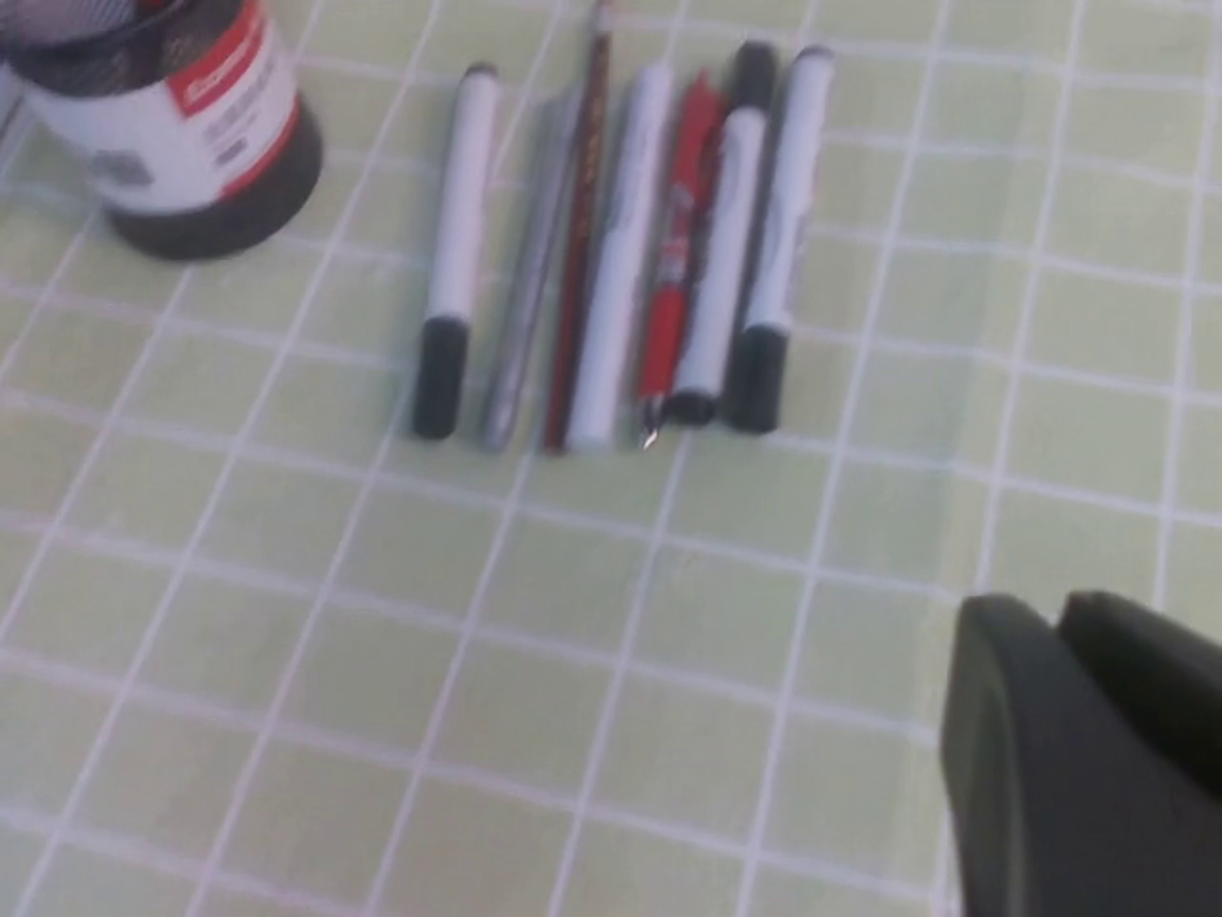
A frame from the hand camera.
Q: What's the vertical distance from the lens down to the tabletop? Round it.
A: 32 cm
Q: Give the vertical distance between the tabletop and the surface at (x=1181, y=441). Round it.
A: 0 cm
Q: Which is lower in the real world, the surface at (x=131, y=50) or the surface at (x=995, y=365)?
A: The surface at (x=995, y=365)
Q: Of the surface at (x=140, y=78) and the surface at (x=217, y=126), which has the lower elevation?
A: The surface at (x=217, y=126)
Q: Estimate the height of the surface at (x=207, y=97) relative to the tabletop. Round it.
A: 6 cm
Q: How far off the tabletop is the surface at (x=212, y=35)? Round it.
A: 8 cm
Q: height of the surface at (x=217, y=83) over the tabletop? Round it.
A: 6 cm
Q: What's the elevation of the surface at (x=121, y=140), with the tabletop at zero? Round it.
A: 6 cm
